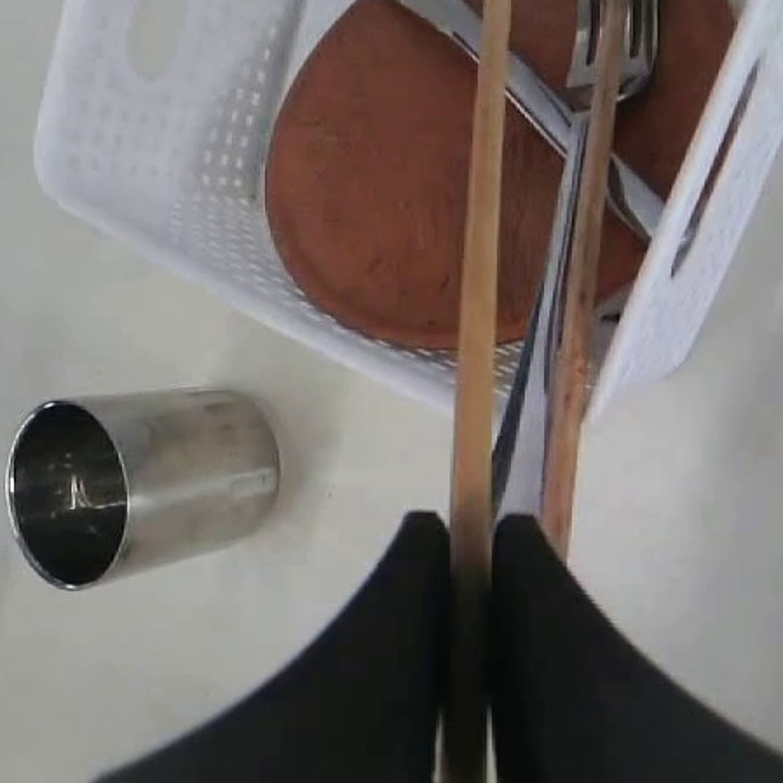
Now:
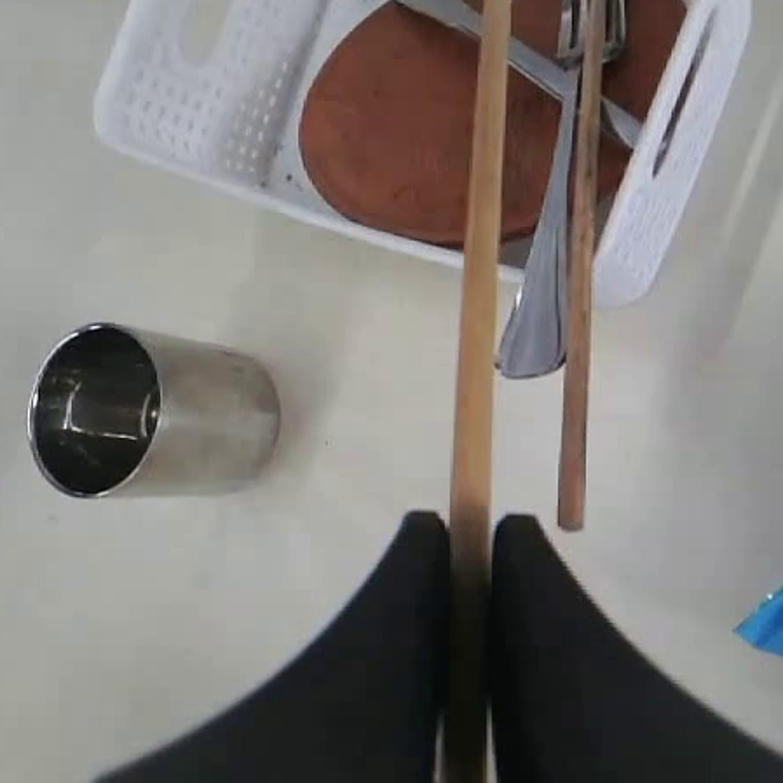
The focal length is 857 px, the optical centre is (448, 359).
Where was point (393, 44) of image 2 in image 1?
[379, 46]
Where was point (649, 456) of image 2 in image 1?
[678, 558]
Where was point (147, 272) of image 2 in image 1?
[143, 284]
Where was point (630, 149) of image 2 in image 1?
[647, 238]
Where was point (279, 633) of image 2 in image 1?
hidden
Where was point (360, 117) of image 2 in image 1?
[337, 150]
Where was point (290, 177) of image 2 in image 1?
hidden
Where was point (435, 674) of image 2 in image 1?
on the gripper
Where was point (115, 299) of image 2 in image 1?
[114, 310]
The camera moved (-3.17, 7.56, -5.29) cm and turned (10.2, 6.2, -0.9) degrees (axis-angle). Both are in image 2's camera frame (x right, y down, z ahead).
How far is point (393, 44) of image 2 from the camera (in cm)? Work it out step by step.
Same point in image 1: (379, 46)
Lens distortion: small
Corrected for the turn = (379, 46) rotated by (-10.2, -6.2, 0.9) degrees = (293, 205)
Shift in y = 205 - 44 = 161 px
Pixels from centre = 205 - 359 = -154 px
Depth = (focal length × move down - pixels from centre × move ahead) / shift = (857 × 7.56 - (-154) × (-5.29)) / 161 = (6478.92 - 814.66) / 161 = 5664.26 / 161 = 35.2 cm
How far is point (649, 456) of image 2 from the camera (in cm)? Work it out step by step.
Same point in image 1: (678, 558)
Lens distortion: small
Corrected for the turn = (678, 558) rotated by (-10.2, -6.2, 0.9) degrees = (587, 724)
Shift in y = 724 - 456 = 268 px
Pixels from centre = 724 - 359 = 365 px
Depth = (focal length × move down - pixels from centre × move ahead) / shift = (857 × 7.56 - 365 × (-5.29)) / 268 = (6478.92 - (-1930.85)) / 268 = 8409.77 / 268 = 31.4 cm
